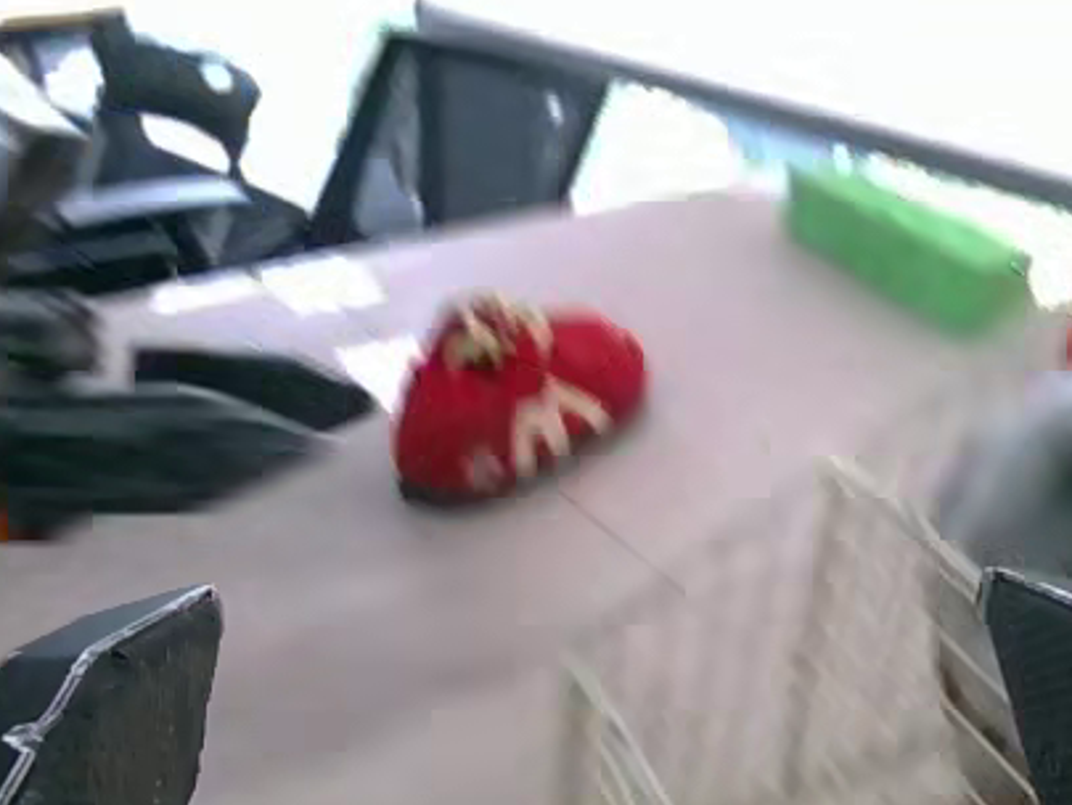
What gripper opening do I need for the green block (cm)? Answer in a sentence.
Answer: A gripper closing on the green block needs an opening of about 5.7 cm.
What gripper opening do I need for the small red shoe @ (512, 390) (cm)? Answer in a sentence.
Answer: A gripper closing on the small red shoe @ (512, 390) needs an opening of about 7.6 cm.
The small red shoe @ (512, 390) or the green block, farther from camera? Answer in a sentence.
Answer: Checking the small red shoe @ (512, 390) against the green block, the farther from the camera turns out to be the green block.
